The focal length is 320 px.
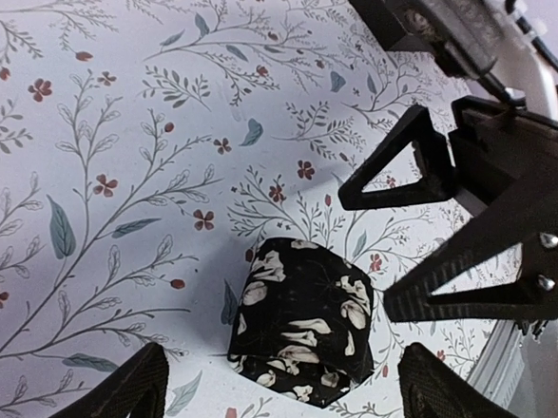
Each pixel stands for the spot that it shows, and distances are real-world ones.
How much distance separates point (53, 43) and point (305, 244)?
21.4cm

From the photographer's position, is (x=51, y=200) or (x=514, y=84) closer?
(x=514, y=84)

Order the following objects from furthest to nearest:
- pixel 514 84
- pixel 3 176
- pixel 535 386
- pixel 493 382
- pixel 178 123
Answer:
1. pixel 535 386
2. pixel 493 382
3. pixel 178 123
4. pixel 3 176
5. pixel 514 84

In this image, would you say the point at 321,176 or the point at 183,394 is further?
the point at 321,176

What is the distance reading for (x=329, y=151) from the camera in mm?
268

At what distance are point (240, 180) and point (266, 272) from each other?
0.07m

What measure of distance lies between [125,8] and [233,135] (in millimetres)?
140

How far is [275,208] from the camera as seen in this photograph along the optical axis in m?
0.22

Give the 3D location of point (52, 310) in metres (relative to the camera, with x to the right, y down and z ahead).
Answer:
(-0.115, 0.052, 0.132)

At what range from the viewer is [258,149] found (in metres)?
0.23

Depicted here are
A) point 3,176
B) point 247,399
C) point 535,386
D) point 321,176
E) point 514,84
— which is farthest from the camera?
point 535,386

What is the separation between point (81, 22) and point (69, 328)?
20.5cm

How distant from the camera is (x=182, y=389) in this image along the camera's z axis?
155mm

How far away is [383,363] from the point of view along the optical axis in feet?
0.76

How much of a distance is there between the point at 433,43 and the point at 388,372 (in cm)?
23.7

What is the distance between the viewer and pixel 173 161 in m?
0.19

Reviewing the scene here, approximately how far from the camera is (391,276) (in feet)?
0.87

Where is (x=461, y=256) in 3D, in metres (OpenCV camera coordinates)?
(0.059, 0.016, 0.094)

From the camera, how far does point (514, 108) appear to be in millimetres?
123

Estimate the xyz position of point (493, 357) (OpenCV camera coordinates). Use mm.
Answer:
(281, 198, 332)

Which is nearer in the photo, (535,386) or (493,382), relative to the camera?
(493,382)

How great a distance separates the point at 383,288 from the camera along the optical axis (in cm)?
25.6

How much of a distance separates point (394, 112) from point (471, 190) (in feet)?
0.69
